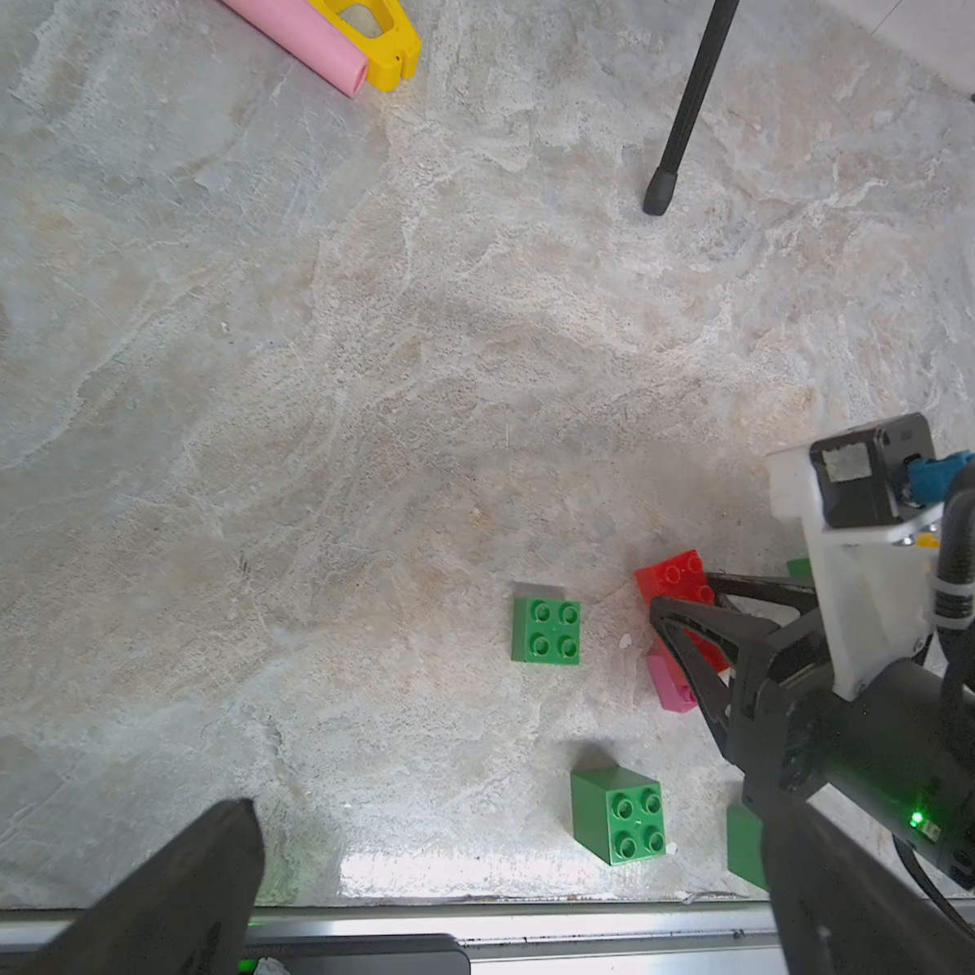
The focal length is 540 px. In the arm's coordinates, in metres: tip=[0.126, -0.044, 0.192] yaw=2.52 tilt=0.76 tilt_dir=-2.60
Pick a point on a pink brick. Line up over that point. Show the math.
Pink brick: pixel (670, 684)
Going straight down, the gripper lands at: (376, 707)
Offset right in the picture: about 0.157 m
Offset up in the picture: about 0.006 m
Picture right, in the arm's axes = (cos(yaw), sin(yaw)) = (cos(2.52), sin(2.52)) = (-0.813, 0.582)
Picture up, in the arm's axes = (-sin(yaw), cos(yaw)) = (-0.582, -0.813)
Move = offset right * picture right + offset up * picture up = 0.157 * (-0.813, 0.582) + 0.006 * (-0.582, -0.813) = (-0.131, 0.086) m
Target = tip + move = (0.126, -0.044) + (-0.131, 0.086) = (-0.005, 0.042) m
Length of the move = sqrt((-0.131)^2 + 0.086^2) = 0.157 m
Lined up already (within 0.02 m)? 0.157 >= 0.02, so no
